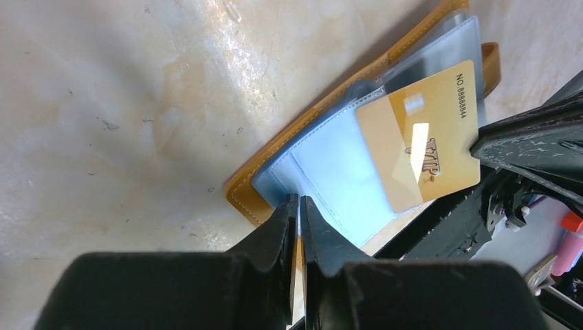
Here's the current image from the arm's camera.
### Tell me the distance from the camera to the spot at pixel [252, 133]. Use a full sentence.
The depth at the spot at pixel [252, 133] is 5.1 in.

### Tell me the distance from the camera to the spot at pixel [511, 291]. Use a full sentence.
The depth at the spot at pixel [511, 291] is 1.2 in.

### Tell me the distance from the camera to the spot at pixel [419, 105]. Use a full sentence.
The depth at the spot at pixel [419, 105] is 5.5 in.

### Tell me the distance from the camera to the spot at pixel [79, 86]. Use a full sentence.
The depth at the spot at pixel [79, 86] is 3.5 in.

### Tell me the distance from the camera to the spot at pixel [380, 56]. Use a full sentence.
The depth at the spot at pixel [380, 56] is 5.7 in.

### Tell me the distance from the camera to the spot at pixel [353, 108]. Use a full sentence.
The depth at the spot at pixel [353, 108] is 5.5 in.

